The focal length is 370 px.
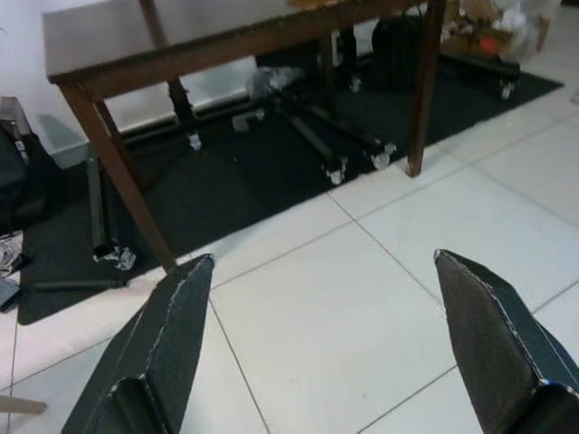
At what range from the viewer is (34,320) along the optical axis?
996 millimetres

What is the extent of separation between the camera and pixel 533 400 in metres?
0.066

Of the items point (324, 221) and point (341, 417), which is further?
point (324, 221)

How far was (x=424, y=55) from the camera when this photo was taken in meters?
1.004

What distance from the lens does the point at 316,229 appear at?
1.145 metres

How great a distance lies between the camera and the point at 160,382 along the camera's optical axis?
72 mm

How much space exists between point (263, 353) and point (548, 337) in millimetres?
857

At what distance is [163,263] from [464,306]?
93.9 centimetres

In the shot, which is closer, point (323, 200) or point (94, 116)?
point (94, 116)

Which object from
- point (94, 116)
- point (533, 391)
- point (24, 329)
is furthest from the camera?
point (24, 329)

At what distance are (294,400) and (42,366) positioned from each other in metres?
0.633

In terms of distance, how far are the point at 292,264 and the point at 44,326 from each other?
0.694 m

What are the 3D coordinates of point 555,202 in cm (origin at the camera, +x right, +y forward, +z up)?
(77.3, 105.4, 4.3)

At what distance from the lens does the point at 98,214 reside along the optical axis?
110.9cm

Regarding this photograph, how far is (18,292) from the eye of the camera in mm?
1032

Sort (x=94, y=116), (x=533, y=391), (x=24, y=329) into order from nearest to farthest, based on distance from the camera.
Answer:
(x=533, y=391)
(x=94, y=116)
(x=24, y=329)

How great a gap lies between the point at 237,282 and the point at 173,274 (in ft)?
3.166

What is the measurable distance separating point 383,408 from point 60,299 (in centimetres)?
90.4

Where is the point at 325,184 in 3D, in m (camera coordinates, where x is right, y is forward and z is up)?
(0.119, 1.261, 0.110)

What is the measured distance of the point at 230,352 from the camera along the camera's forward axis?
88.3cm

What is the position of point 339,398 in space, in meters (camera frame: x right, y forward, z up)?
(0.104, 0.769, -0.382)

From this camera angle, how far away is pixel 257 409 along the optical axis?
77.9 centimetres

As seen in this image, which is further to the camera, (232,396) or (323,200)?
(323,200)
